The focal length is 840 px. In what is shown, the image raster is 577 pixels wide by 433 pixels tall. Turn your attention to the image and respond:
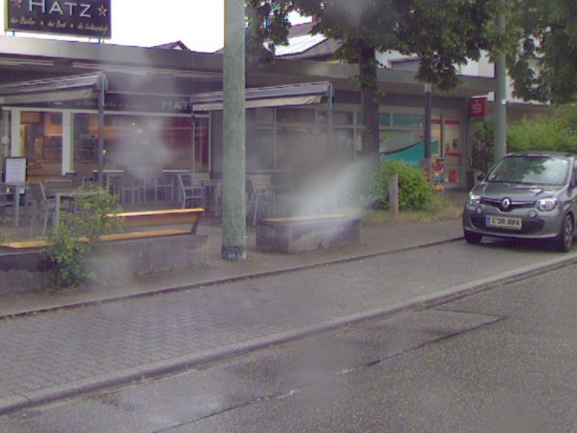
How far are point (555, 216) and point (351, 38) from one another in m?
7.26

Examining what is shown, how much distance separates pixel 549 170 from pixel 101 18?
37.2 feet

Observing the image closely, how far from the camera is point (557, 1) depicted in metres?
24.5

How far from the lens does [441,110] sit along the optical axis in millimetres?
30552

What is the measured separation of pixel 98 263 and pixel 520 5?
21546mm

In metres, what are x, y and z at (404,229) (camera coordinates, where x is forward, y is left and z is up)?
(15.03, -1.97, -0.20)

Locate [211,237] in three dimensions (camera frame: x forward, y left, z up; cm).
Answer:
(1340, 124, -31)

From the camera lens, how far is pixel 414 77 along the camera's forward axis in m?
27.5

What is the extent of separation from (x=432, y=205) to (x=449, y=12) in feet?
14.5

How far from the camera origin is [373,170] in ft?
65.1

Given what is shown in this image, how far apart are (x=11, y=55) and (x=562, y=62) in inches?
622

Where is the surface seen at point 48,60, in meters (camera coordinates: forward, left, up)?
(20.24, 6.02, 3.71)

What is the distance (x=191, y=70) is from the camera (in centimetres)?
2213

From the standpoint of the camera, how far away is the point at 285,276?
33.4 ft

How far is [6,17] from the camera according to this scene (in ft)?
61.6

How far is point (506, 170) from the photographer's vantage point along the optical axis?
52.8 ft

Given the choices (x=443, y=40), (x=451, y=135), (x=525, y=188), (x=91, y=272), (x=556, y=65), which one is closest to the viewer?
(x=91, y=272)

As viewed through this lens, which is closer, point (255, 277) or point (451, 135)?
point (255, 277)

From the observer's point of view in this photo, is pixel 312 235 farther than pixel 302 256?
Yes

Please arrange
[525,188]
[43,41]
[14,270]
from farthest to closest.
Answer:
[43,41] → [525,188] → [14,270]

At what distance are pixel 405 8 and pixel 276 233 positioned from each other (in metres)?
9.04

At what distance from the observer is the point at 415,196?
20.1 metres

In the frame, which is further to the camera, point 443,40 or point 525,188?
point 443,40
